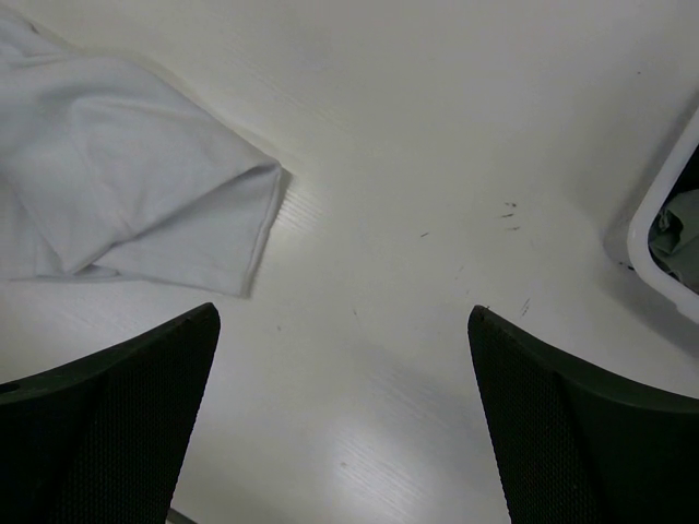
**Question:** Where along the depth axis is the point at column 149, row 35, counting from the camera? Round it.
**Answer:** ~40 cm.

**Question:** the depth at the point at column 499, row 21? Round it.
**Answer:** ~41 cm.

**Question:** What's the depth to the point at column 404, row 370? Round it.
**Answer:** ~40 cm.

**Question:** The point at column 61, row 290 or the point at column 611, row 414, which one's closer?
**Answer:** The point at column 611, row 414.

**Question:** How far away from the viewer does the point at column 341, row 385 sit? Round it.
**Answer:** ~40 cm.

